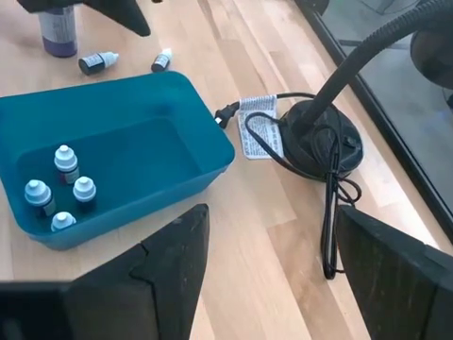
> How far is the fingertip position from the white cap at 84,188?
roughly 8.6 inches
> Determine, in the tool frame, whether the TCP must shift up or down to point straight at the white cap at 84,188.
down
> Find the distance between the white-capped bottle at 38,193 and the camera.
roughly 9.9 inches
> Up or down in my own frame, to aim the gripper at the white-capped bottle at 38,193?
down
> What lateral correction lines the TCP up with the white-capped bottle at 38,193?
7.3 inches left
